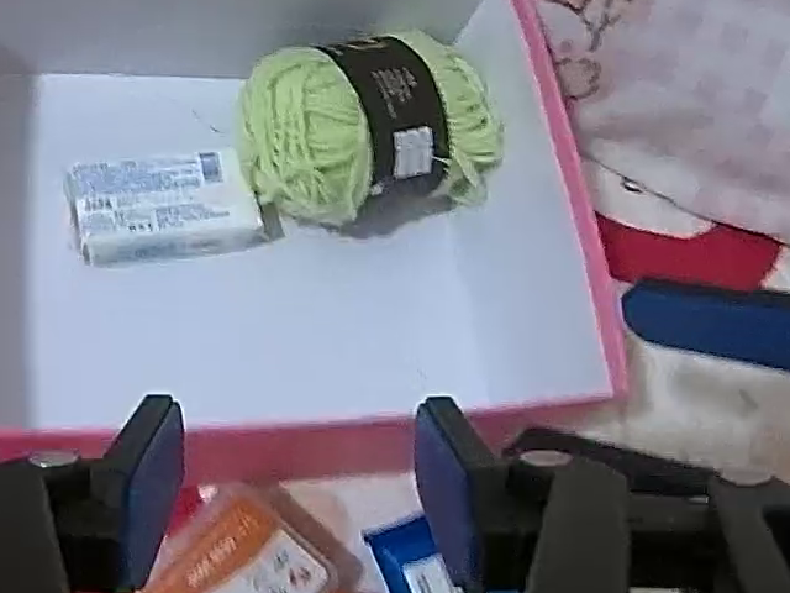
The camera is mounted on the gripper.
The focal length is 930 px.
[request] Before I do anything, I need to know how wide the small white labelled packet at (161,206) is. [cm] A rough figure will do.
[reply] 4 cm
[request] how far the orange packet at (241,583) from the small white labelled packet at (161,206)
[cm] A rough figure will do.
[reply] 16 cm
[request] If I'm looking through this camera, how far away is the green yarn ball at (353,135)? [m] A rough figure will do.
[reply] 0.37 m
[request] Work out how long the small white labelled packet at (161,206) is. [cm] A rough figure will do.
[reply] 8 cm
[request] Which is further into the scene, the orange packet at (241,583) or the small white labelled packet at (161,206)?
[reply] the small white labelled packet
